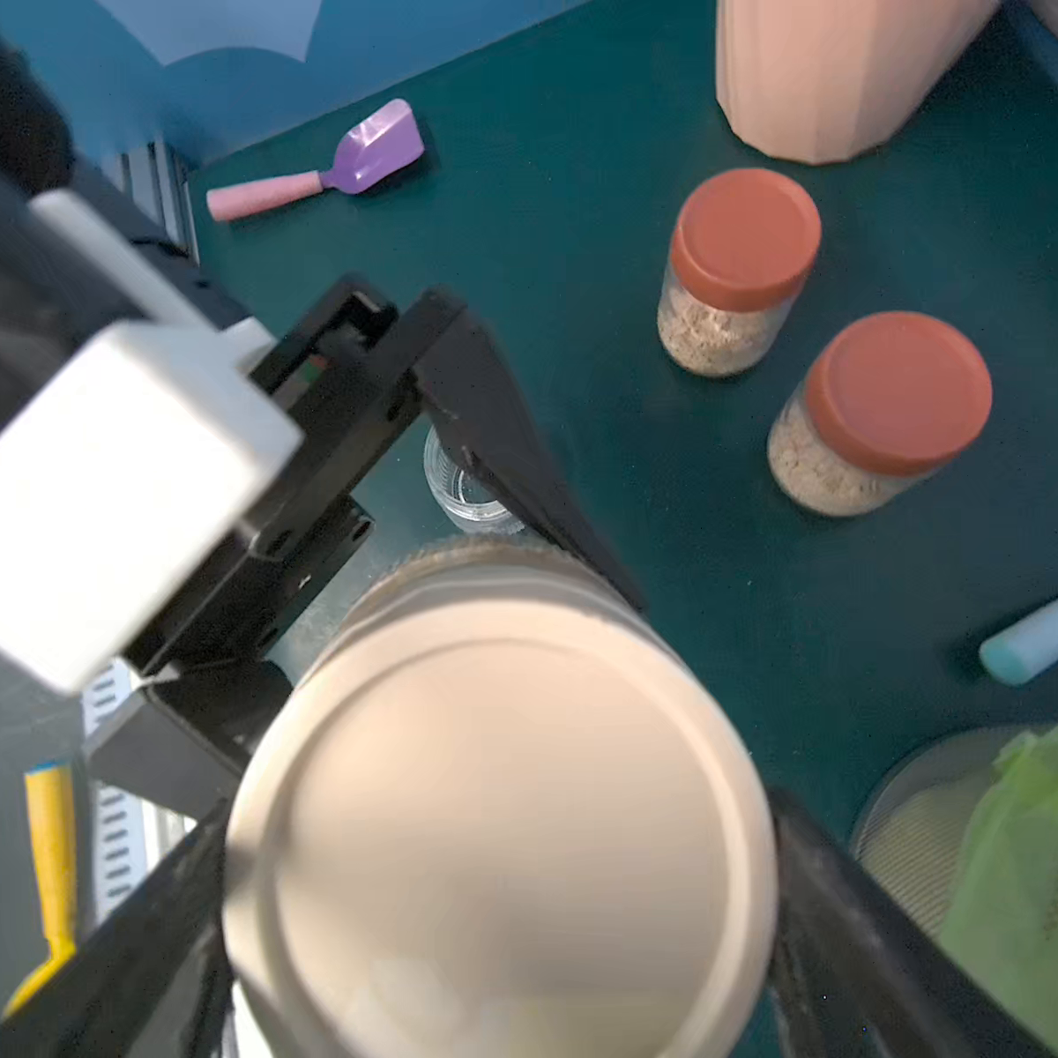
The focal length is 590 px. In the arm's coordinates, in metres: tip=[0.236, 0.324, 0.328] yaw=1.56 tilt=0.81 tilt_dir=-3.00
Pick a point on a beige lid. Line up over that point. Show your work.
Beige lid: at (495, 851)
Spot straight below the gripper: (486, 833)
Offset right in the picture ≈ 0.003 m
Offset up in the picture ≈ 0.000 m
Picture right, in the arm's axes = (cos(yaw), sin(yaw)) = (cos(1.56), sin(1.56)) = (0.011, 1.000)
Picture up, in the arm's axes = (-sin(yaw), cos(yaw)) = (-1.000, 0.011)
Move = offset right * picture right + offset up * picture up = 0.003 * (0.011, 1.000) + 0.000 * (-1.000, 0.011) = (0.000, 0.003) m
New position = tip + move = (0.236, 0.324) + (0.000, 0.003) = (0.236, 0.327) m
Length of the move = sqrt(0.000^2 + 0.003^2) = 0.003 m
Lined up already (within 0.02 m)? 0.003 < 0.02, so yes
